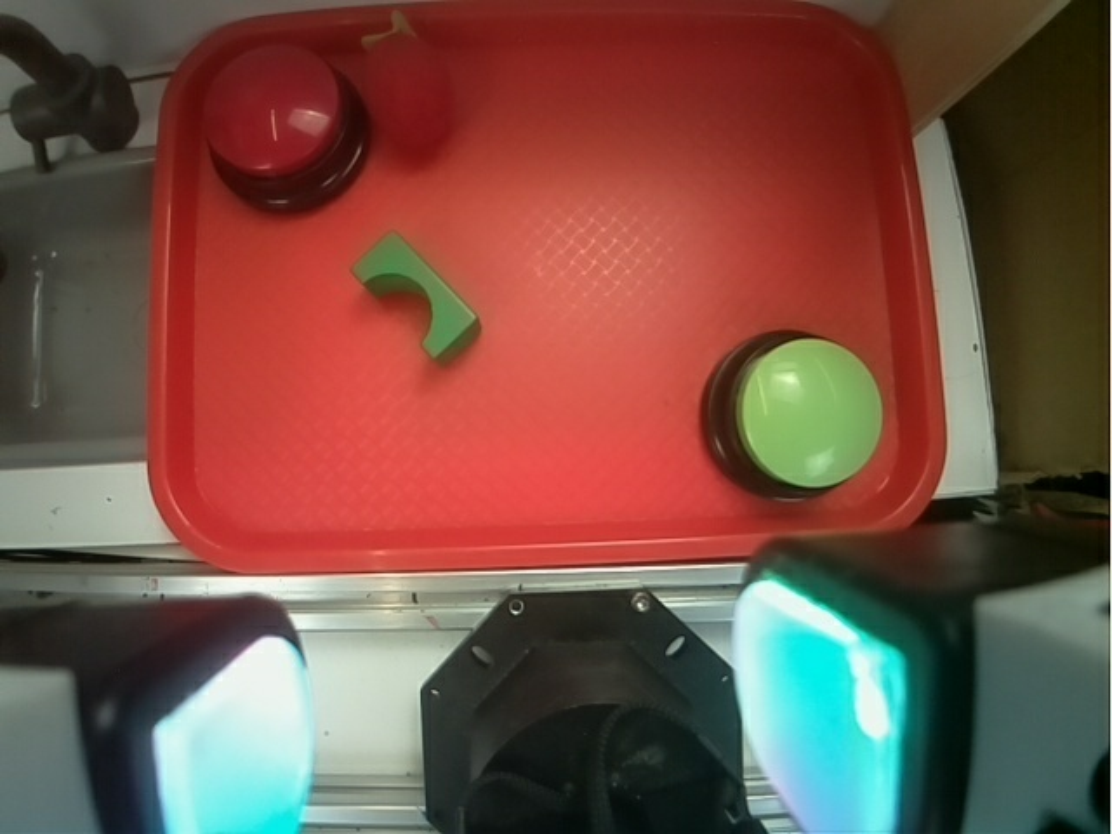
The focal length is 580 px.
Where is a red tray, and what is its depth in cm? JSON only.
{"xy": [574, 504], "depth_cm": 29.6}
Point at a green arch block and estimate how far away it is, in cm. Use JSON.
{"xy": [423, 287], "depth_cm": 27.8}
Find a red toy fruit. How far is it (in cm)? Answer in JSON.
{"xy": [412, 91], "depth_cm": 27.9}
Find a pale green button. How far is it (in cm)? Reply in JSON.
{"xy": [803, 414], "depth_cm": 26.2}
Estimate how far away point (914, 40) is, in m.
0.278
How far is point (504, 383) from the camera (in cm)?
30.0
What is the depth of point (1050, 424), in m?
0.279
